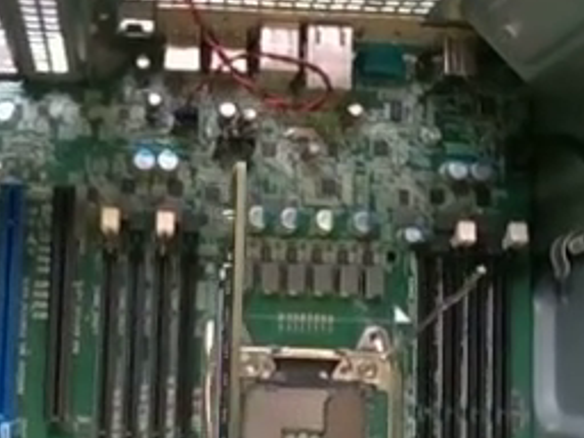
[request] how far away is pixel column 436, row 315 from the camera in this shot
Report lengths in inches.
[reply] Looks like 14.5 inches.
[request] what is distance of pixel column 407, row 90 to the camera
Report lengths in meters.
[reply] Depth: 0.382 meters.
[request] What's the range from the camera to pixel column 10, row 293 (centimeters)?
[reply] Looks like 32.8 centimeters.
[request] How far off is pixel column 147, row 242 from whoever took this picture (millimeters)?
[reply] 347 millimeters, roughly.
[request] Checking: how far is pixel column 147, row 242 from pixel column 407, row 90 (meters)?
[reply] 0.124 meters or so.
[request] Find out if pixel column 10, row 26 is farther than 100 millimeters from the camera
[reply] yes
